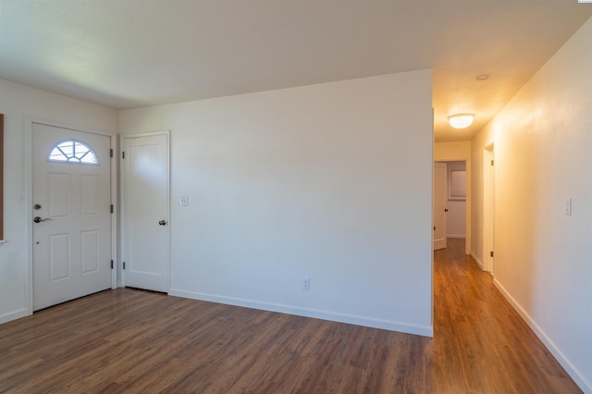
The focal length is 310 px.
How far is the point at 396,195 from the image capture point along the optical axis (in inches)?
114

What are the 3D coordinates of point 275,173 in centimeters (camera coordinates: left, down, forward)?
(23, -26, 340)

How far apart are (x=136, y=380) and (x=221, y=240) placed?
5.65 ft

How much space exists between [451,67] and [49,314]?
15.5 feet

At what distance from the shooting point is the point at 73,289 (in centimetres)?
374

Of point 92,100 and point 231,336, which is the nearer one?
point 231,336

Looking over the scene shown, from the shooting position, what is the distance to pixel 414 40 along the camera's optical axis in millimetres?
2260

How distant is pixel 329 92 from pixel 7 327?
3.90m

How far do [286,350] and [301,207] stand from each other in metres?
1.38

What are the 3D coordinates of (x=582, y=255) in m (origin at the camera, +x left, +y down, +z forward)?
(-1.94, 0.40, 2.08)

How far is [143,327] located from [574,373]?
3.52 m

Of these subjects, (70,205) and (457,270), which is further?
(457,270)

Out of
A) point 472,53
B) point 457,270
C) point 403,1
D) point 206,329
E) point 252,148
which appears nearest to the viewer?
point 403,1

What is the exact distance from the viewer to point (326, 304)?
125 inches

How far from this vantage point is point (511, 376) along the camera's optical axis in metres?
2.19

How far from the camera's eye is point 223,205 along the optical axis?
366 cm

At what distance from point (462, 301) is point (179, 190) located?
3.72 meters

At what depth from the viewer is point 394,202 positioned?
2.91 metres

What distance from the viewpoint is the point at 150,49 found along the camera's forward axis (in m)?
2.43

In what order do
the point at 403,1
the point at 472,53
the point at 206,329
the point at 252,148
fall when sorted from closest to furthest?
1. the point at 403,1
2. the point at 472,53
3. the point at 206,329
4. the point at 252,148

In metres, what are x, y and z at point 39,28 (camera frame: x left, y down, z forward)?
(1.77, -1.17, 2.12)

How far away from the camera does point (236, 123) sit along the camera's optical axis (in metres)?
3.59

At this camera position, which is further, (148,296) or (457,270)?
(457,270)
